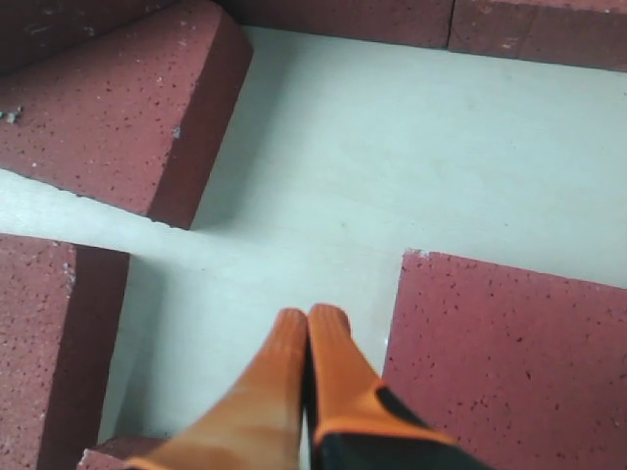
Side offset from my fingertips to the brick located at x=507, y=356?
3.2 in to the right

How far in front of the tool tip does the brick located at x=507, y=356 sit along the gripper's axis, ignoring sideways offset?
2.4 in

